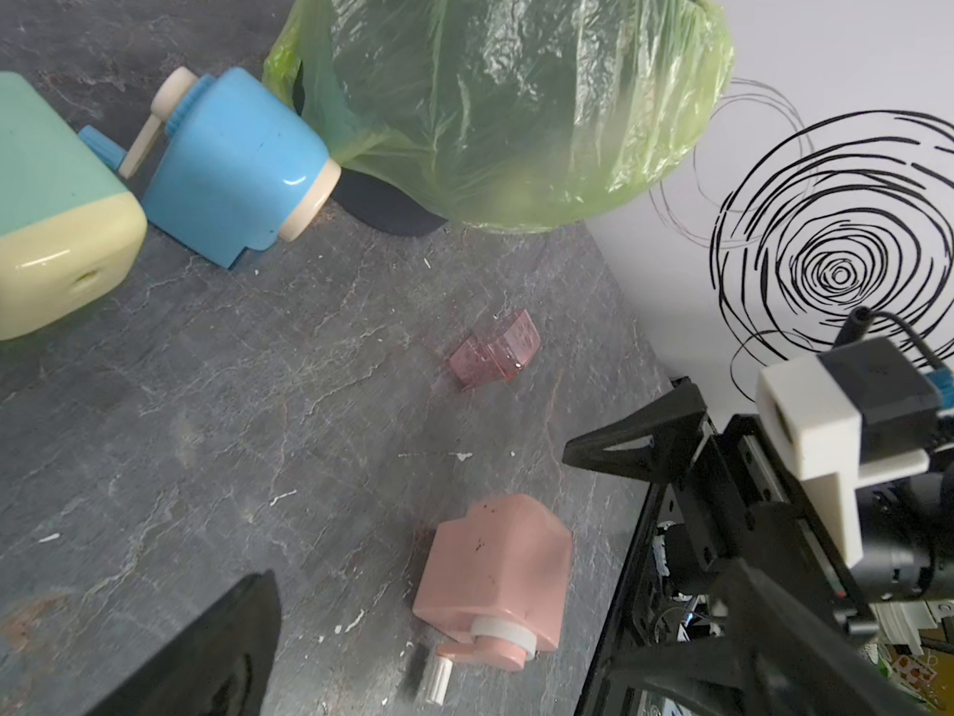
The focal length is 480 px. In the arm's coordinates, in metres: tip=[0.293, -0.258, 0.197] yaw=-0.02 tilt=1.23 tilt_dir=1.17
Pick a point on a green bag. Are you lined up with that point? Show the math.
Green bag: at (505, 38)
Going straight down, the gripper lands at: (180, 631)
Offset right in the image ≈ -0.001 m
Offset up in the image ≈ 0.192 m
Image right, in the arm's axes = (cos(yaw), sin(yaw)) = (cos(-0.02), sin(-0.02)) = (1.000, -0.020)
Image up, in the arm's axes = (-sin(yaw), cos(yaw)) = (0.020, 1.000)
Move = offset right * image right + offset up * image up = -0.001 * (1.000, -0.020) + 0.192 * (0.020, 1.000) = (0.003, 0.192) m
Goal = tip + move = (0.293, -0.258) + (0.003, 0.192) = (0.296, -0.066) m
Distance to move = sqrt(0.003^2 + 0.192^2) = 0.192 m
Lined up (within 0.02 m)? 0.192 >= 0.02, so no
